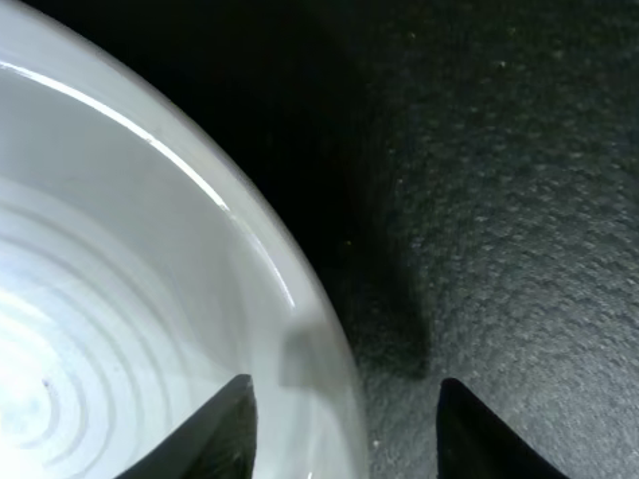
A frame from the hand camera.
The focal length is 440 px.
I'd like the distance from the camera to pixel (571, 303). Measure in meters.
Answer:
The camera is 0.094 m from pixel (571, 303).
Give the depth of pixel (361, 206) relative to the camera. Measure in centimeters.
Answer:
Roughly 9.2 cm.
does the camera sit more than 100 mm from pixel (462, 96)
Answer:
No
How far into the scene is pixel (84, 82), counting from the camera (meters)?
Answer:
I'd say 0.086 m.
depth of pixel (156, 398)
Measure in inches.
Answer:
Around 4.4 in.
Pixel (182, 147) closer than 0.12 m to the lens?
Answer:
Yes
